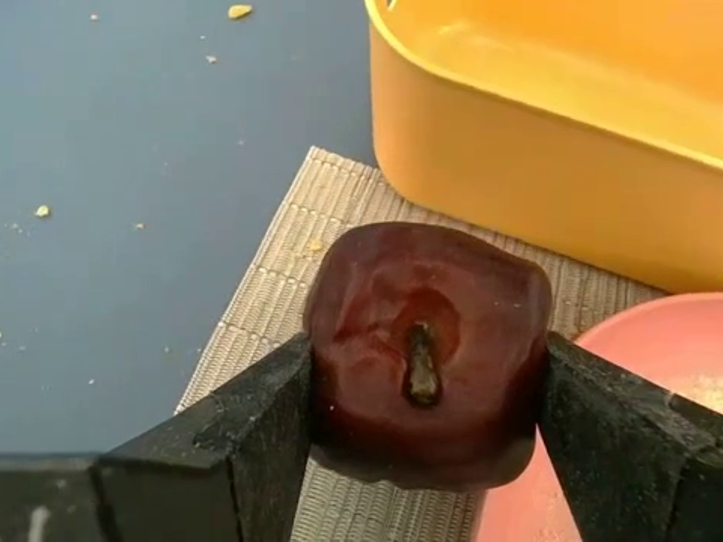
Give the depth of the pink plate @ (717,378) relative to the camera. Answer in millimeters.
Answer:
The camera is separated from the pink plate @ (717,378) by 167 millimeters.
Give the depth of the orange tray @ (604,167) relative to the camera. Answer in millimeters.
Answer:
The camera is separated from the orange tray @ (604,167) by 135 millimeters.
Give the depth of the dark red apple @ (424,369) relative to the camera. Answer in millimeters.
Answer:
The camera is separated from the dark red apple @ (424,369) by 94 millimeters.
Give the depth of the surface at (292,453) relative to the camera. Answer in millimeters.
Answer:
The camera is separated from the surface at (292,453) by 86 millimeters.
Give the depth of the surface at (297,428) relative to the camera. Answer in millimeters.
Answer:
The camera is separated from the surface at (297,428) by 88 millimeters.
Give the depth of the surface at (145,158) relative to the camera. Answer in millimeters.
Answer:
The camera is separated from the surface at (145,158) by 198 millimeters.
in the picture how much farther away the surface at (690,256) is than the surface at (491,101)
Answer in millimeters.
Answer:
Measured from the camera, the surface at (690,256) sits behind the surface at (491,101) by 33 millimeters.
